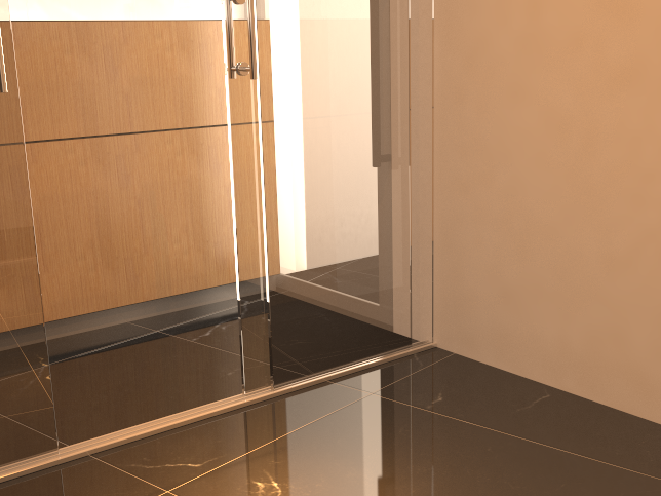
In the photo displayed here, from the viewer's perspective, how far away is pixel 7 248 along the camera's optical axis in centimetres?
286

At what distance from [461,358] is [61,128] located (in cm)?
206

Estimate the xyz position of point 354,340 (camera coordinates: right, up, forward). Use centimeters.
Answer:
(10, -38, 377)

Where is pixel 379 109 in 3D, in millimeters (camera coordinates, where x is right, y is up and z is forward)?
(195, 553, 3650)

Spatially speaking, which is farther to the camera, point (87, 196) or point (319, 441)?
point (87, 196)

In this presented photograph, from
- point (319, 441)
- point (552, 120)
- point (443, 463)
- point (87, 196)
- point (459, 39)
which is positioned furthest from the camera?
point (87, 196)

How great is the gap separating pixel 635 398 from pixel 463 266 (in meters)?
0.93

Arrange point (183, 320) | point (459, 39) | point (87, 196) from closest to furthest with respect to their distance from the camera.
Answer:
point (459, 39) → point (87, 196) → point (183, 320)

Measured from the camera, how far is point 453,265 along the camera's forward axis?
3900mm

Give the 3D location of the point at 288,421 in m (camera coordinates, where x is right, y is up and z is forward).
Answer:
(-0.15, -0.63, 3.31)

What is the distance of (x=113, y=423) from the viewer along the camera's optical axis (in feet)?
11.0

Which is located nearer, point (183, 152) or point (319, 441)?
point (319, 441)

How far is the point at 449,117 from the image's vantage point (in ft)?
12.4

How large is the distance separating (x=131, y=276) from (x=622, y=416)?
7.91 feet

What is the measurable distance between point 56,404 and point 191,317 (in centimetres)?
115

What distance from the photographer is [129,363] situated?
3980mm

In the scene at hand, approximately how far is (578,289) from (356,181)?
96cm

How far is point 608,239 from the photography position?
324 centimetres

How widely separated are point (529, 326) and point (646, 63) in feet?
3.70

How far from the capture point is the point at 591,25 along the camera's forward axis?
3.17 m

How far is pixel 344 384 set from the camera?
12.0 feet

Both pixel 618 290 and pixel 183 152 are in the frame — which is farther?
pixel 183 152

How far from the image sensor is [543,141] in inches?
134
